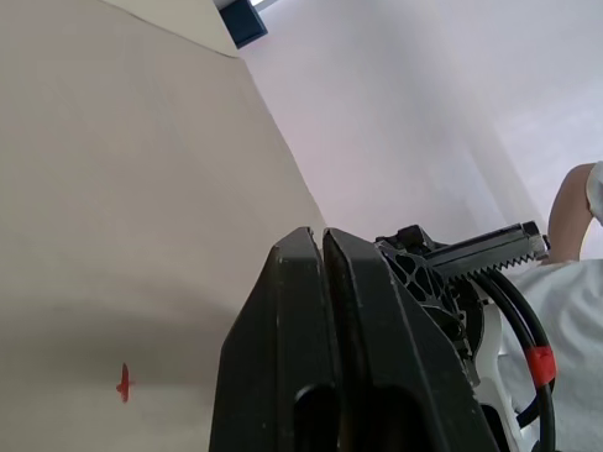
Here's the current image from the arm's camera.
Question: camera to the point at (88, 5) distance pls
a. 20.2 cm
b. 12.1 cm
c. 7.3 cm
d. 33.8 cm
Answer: d

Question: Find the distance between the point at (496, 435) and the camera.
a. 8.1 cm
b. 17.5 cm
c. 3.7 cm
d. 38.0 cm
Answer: b

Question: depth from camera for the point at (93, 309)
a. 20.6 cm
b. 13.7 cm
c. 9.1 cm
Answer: a

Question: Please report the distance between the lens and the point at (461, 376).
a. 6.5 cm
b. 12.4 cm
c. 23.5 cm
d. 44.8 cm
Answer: a

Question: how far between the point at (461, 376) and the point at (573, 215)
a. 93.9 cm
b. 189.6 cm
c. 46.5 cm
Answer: a

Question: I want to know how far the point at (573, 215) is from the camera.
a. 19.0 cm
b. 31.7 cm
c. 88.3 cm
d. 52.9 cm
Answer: c

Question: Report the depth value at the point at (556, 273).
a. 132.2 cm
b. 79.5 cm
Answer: b

